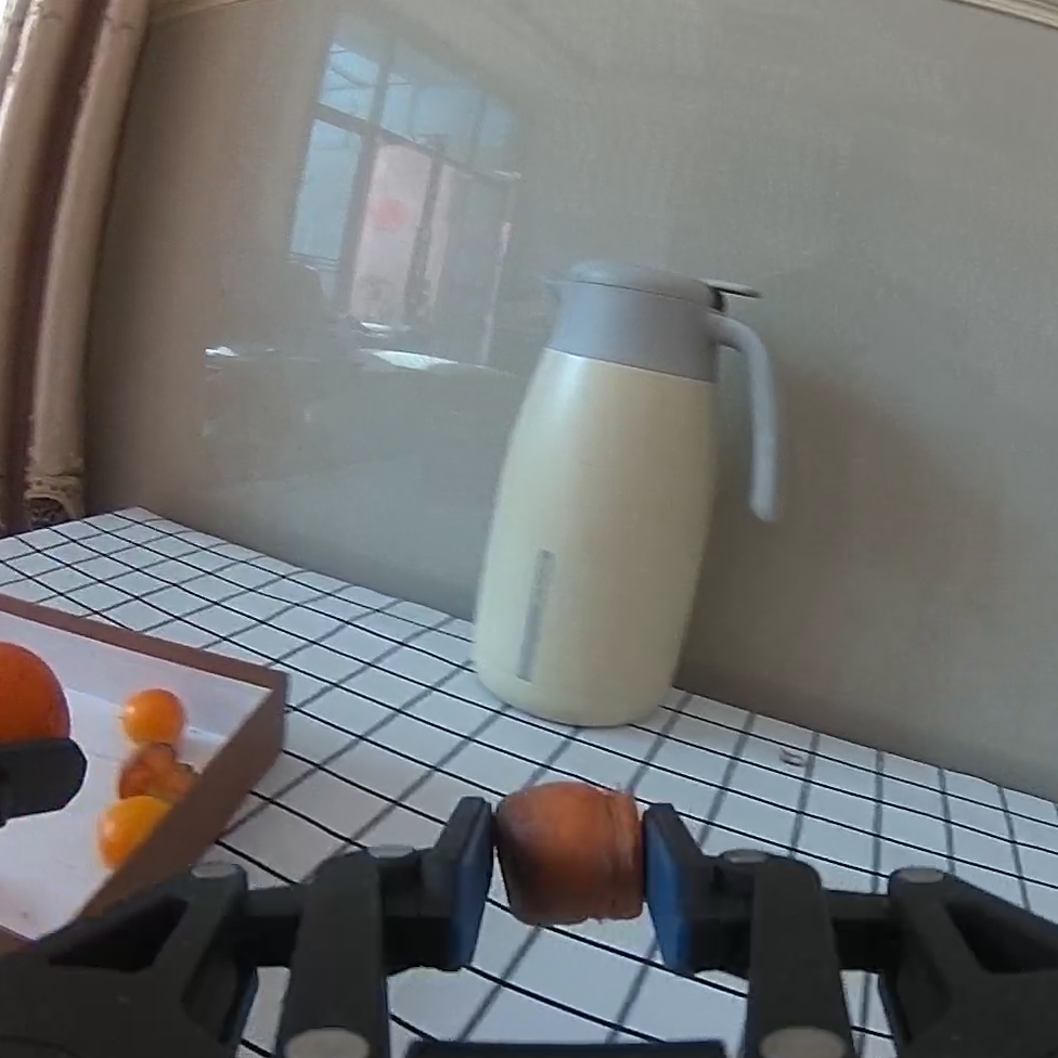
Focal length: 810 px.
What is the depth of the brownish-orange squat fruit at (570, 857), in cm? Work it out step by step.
Actual size ≈ 2.5 cm
Opposite edges: (567, 780), (573, 923)
Apparent size = √((573 − 567)² + (923 − 780)²) = 143 px
Distance = focal length × actual size ÷ apparent size = 810 × 2.5 ÷ 143 = 14.2 cm
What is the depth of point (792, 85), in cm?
45.9
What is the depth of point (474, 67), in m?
0.532
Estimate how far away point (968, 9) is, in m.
0.393
